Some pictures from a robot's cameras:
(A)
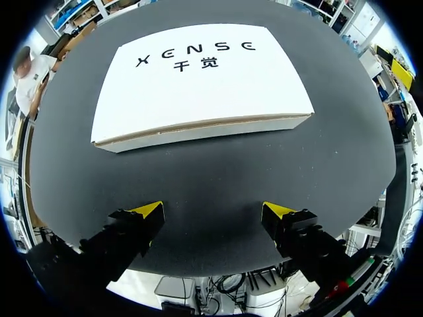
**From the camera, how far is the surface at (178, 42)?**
About 105 millimeters.

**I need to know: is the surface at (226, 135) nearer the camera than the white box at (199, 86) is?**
No.

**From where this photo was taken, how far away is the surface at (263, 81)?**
About 96 millimeters.

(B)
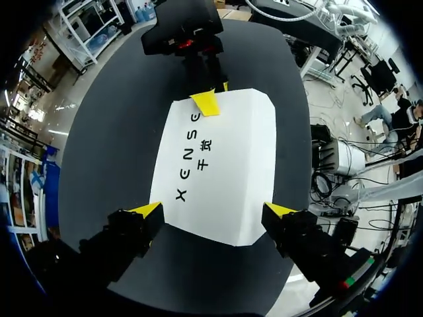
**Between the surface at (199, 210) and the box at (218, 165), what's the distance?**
About 55 millimeters.

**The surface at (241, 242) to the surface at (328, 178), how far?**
About 1130 millimeters.

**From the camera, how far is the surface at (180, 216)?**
About 155 millimeters.

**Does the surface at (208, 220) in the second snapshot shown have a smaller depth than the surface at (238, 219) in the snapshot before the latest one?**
No.

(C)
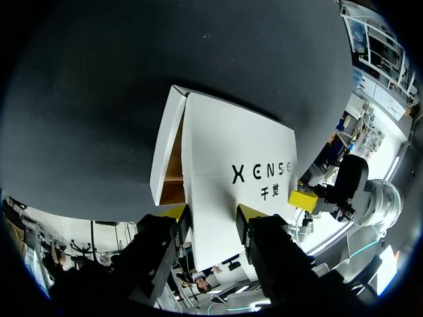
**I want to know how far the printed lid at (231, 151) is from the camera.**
About 124 millimeters.

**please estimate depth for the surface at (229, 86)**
About 148 millimeters.

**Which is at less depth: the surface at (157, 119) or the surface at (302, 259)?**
The surface at (302, 259).

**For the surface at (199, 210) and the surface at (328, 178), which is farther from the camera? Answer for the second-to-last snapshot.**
The surface at (328, 178).

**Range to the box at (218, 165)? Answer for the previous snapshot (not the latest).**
About 150 millimeters.

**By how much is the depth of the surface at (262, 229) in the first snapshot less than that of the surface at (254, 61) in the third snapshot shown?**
22 millimeters.

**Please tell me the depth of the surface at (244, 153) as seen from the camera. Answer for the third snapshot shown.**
About 134 millimeters.

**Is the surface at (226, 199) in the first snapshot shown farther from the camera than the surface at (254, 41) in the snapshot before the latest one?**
No.

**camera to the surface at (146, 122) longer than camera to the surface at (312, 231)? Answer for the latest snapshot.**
No.

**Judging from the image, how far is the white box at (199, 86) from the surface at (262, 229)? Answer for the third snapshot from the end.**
About 136 millimeters.

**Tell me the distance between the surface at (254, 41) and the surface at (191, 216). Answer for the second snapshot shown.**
About 485 millimeters.

